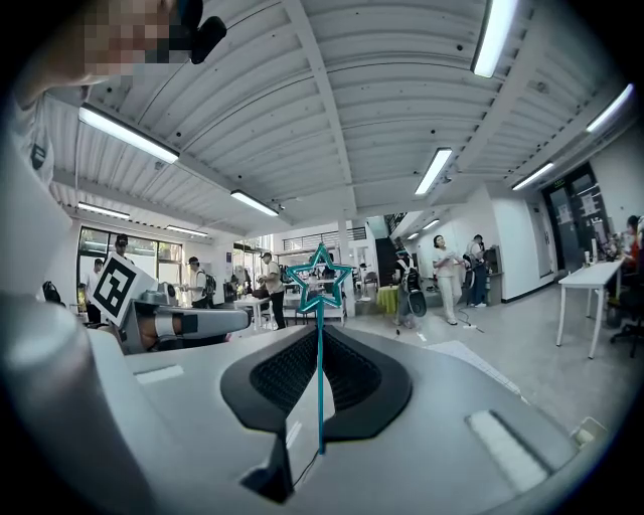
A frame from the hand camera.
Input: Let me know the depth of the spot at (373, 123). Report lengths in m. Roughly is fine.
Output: around 1.41 m
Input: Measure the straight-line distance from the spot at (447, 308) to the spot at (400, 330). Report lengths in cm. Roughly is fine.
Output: around 96 cm
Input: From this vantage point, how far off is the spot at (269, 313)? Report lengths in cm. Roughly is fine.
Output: around 399 cm
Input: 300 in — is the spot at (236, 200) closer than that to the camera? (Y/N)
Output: Y
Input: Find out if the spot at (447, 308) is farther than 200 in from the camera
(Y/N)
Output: N
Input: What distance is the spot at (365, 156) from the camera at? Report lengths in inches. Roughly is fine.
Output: around 79 in
